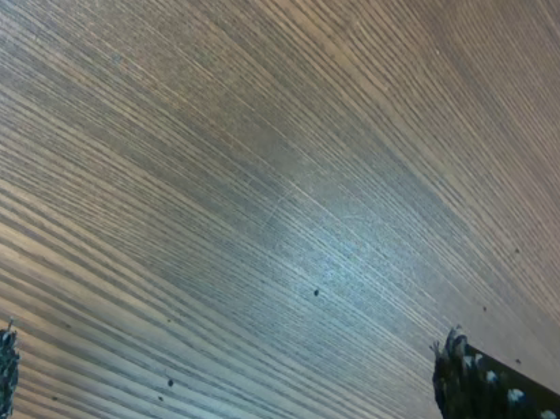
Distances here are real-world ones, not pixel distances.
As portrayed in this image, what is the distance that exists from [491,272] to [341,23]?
19.7 centimetres

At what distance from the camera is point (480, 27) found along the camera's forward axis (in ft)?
0.765

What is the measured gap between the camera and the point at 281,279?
0.236 m

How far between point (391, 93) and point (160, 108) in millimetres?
115

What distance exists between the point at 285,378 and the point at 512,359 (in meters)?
0.195

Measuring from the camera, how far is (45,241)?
0.582ft

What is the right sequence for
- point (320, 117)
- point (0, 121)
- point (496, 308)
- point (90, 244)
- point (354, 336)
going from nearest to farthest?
point (0, 121) → point (90, 244) → point (320, 117) → point (354, 336) → point (496, 308)

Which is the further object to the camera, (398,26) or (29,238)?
(398,26)

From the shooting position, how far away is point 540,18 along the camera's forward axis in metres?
0.248

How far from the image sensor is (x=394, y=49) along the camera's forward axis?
8.51 inches

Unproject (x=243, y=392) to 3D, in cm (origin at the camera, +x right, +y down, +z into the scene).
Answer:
(-2.1, 10.5, 25.3)

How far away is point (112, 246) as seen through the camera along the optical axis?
190 millimetres

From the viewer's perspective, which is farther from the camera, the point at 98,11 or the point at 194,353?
the point at 194,353

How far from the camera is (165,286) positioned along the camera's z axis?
0.208 metres

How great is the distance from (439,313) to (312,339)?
92mm

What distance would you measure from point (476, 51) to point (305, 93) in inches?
3.90

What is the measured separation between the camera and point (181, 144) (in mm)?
188

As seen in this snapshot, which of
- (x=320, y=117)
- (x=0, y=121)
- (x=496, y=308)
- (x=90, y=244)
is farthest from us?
(x=496, y=308)

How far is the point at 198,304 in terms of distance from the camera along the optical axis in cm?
22.0

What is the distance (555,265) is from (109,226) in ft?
1.002

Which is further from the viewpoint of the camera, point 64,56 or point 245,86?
point 245,86

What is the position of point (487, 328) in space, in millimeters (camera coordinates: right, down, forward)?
(143, 83, 325)

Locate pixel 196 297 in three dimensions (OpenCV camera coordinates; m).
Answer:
(-0.042, 0.044, 0.218)
